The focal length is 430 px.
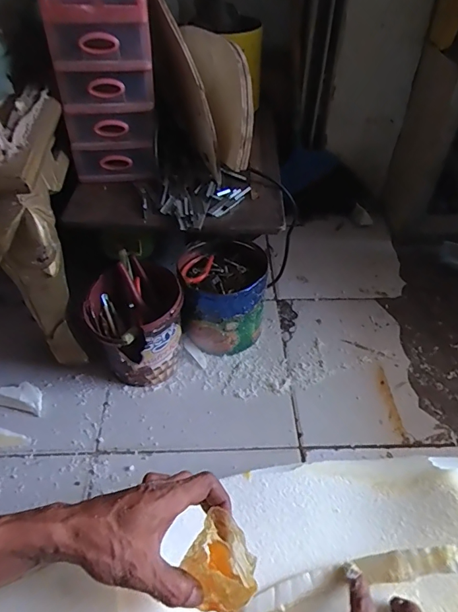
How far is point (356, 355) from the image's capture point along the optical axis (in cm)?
75.3

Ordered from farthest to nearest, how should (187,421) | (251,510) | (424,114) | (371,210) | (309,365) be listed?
1. (371,210)
2. (424,114)
3. (309,365)
4. (187,421)
5. (251,510)

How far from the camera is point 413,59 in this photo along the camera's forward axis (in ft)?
2.77

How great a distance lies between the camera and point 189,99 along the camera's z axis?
24.12 inches

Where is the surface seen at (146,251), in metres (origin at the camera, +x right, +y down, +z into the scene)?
(-0.134, -0.090, 0.689)

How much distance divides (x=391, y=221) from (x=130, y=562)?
0.89m

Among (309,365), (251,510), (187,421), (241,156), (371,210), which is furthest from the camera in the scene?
(371,210)

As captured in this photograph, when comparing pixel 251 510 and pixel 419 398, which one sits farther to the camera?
pixel 419 398

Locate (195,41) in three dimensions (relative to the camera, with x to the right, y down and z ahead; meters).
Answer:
(-0.058, -0.457, 0.706)

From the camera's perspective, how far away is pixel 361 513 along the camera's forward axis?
475 millimetres

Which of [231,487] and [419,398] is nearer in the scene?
[231,487]

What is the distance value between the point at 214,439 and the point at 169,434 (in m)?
0.07

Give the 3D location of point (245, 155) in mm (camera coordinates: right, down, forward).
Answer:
(23, -218, 604)

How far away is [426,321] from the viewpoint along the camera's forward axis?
0.82m

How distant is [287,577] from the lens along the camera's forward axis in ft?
1.45

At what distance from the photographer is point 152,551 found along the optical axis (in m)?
0.35

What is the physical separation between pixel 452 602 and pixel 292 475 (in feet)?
0.59

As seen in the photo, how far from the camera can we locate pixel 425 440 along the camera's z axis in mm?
657

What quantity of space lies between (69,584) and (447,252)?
2.929 feet

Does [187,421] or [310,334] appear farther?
[310,334]

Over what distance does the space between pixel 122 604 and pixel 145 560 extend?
10.7cm

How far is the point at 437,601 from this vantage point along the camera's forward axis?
41.7 cm

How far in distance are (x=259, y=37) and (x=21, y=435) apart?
2.627ft
